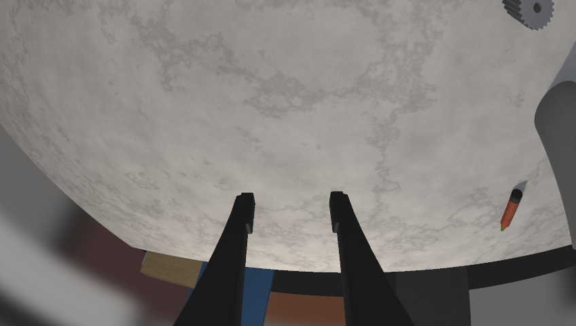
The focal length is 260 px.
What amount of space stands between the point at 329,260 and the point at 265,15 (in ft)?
1.280

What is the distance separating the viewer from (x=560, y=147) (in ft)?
0.359

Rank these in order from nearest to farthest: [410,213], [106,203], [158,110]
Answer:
[158,110] < [410,213] < [106,203]

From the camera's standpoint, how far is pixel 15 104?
0.249m

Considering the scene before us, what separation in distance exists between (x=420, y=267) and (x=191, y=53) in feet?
1.567

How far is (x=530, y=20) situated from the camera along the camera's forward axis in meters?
0.084

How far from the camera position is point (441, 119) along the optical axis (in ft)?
0.576

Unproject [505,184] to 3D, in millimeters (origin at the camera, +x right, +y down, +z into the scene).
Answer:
(236, 23, 212)

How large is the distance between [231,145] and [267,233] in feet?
0.603

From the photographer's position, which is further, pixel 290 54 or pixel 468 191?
pixel 468 191

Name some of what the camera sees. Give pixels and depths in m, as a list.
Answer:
- gear [530, 14]: 0.082 m
- marker [511, 208]: 0.221 m

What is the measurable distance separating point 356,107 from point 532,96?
151 mm

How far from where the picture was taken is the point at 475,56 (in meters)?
0.131

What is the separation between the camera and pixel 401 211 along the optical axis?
0.908ft

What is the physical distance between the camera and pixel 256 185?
283 millimetres

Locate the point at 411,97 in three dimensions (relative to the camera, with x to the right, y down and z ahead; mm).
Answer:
(89, -47, 168)

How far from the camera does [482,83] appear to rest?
0.144 m

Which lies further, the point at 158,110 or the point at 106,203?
the point at 106,203
